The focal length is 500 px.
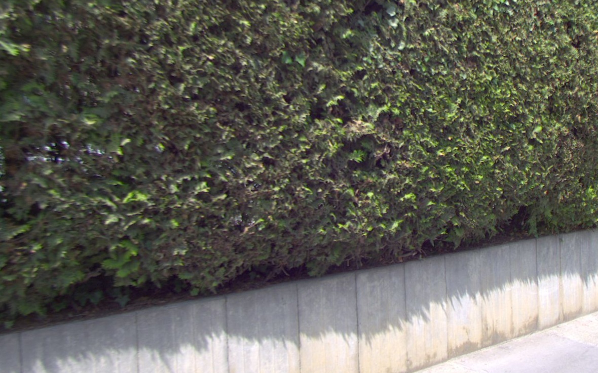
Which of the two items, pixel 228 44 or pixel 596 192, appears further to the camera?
pixel 596 192

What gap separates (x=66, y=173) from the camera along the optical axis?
226 cm

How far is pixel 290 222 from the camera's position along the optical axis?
3053mm

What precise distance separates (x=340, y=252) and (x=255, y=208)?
97 cm

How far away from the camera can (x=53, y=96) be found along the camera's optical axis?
221cm

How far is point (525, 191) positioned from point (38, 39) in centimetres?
387

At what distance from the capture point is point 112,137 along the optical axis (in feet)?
7.73

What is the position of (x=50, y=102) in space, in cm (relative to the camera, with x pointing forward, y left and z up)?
(219, 101, 33)

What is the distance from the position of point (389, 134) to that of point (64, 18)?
193 cm

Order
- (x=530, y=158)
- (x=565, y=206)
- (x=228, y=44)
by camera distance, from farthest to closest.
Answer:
(x=565, y=206) > (x=530, y=158) > (x=228, y=44)

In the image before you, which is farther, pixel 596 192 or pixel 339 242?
pixel 596 192

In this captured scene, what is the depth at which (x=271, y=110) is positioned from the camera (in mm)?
2740

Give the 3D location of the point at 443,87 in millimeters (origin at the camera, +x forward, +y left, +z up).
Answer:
(3521, -1036, 676)

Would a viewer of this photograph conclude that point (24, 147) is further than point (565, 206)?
No

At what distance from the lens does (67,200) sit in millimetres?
2293

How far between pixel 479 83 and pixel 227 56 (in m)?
2.11

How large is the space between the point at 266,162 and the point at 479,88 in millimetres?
1980

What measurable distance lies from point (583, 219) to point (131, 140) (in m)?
4.98

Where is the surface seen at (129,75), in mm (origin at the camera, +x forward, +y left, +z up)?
(2347, 744, 472)

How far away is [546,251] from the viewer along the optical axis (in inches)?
195

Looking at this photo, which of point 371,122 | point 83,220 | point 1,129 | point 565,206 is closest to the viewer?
point 1,129

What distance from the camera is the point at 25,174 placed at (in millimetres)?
2188

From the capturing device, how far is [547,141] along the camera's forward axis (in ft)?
14.5
